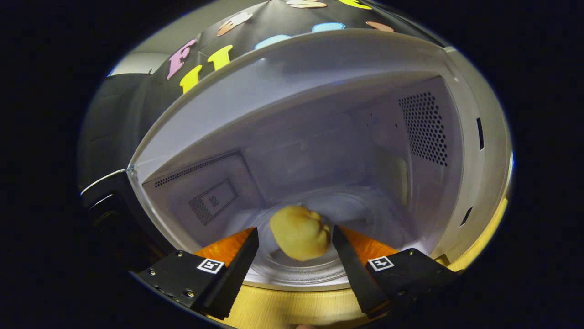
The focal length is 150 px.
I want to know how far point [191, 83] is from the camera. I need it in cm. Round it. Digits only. 42
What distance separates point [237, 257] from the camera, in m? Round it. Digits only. 0.08
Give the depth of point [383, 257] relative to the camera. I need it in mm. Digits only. 69
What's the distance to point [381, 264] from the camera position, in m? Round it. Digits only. 0.06
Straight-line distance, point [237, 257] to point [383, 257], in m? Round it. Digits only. 0.10
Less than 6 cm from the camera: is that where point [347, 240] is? No.
